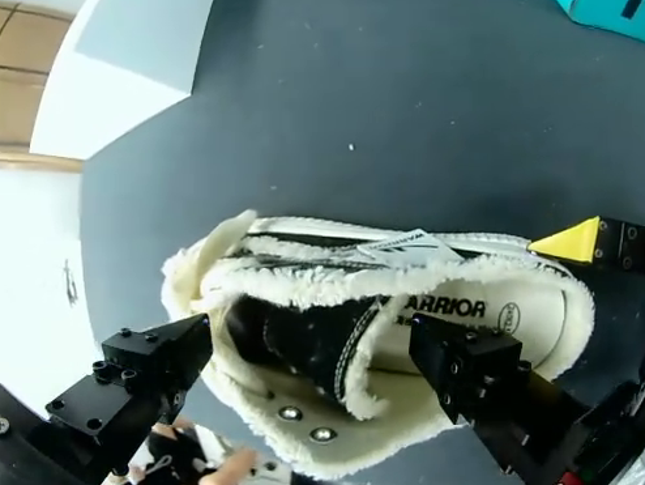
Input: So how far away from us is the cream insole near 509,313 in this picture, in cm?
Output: 11.0 cm
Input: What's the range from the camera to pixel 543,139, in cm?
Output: 11.6 cm
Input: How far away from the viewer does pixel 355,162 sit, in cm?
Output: 16.7 cm
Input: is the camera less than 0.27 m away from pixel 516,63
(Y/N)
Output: Y
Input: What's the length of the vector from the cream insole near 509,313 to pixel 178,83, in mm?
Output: 324 mm
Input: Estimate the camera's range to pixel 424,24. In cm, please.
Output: 13.9 cm
